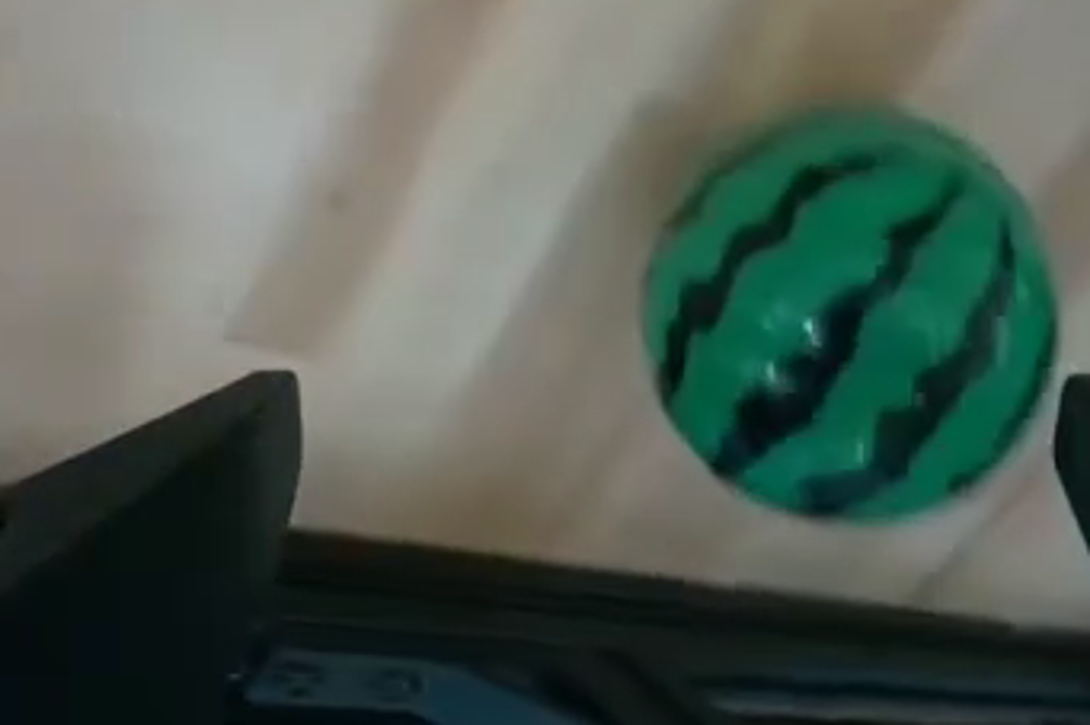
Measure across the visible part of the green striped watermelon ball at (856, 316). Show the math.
True size ≈ 6.1 cm
Opposite edges: (652, 372), (1047, 264)
Apparent size = √((1047 − 652)² + (372 − 264)²) = 409 px
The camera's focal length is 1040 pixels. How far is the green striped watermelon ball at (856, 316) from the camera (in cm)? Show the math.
Depth = focal length × true size / apparent size = 1040 × 6.1 / 409 = 15.5 cm
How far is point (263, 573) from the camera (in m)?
0.097
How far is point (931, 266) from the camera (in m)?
0.145
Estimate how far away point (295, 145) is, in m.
0.160
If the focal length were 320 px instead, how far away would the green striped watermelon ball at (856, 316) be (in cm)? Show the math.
Depth = focal length × true size / apparent size = 320 × 6.1 / 409 = 4.8 cm
